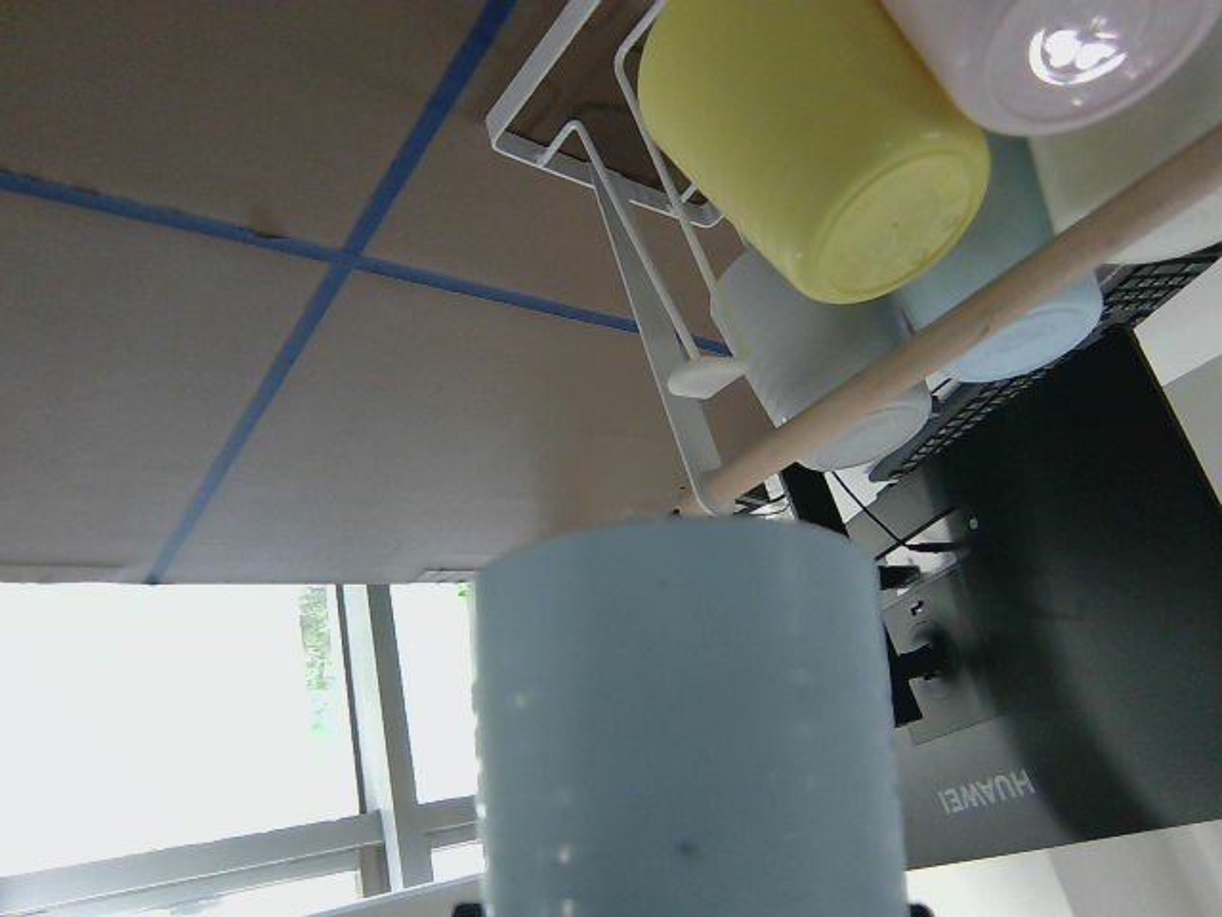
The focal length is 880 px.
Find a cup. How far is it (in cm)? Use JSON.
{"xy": [684, 702], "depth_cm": 11.1}
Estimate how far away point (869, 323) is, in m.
0.334
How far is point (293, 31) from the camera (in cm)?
31.2
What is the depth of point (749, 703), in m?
0.112
